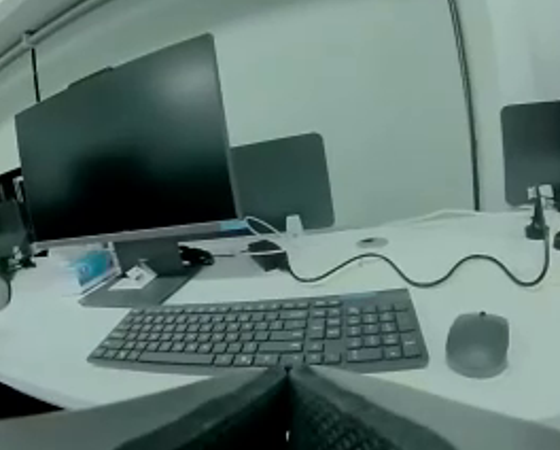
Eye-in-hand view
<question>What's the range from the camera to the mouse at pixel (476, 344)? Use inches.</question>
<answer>10.4in.</answer>
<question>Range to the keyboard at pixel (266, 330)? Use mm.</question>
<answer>380mm.</answer>
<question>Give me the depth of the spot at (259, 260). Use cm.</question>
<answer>65.4cm.</answer>
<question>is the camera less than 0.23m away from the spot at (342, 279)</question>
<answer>No.</answer>
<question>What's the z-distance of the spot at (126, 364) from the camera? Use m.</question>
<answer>0.365m.</answer>
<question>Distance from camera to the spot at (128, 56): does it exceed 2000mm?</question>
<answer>No.</answer>
